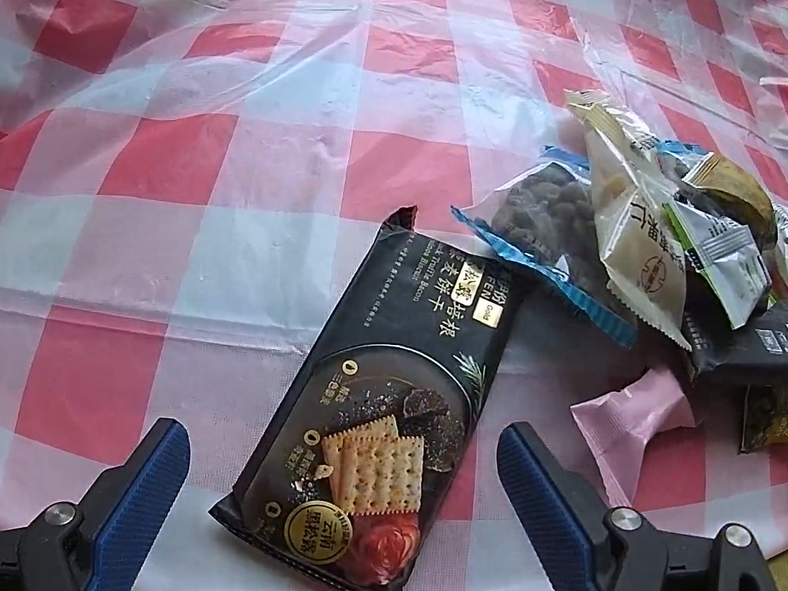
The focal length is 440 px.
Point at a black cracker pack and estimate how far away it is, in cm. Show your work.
Location: (375, 416)
Endpoints: (294, 378), (466, 447)
Span in the image = √((466 - 294)² + (447 - 378)²) = 185 px
Physical span ≈ 5.7 cm
Distance = focal length · physical span / span in the image = 440 · 5.7 / 185 = 13.6 cm
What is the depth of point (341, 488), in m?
0.118
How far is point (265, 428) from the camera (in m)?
0.140
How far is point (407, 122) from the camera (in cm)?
20.8
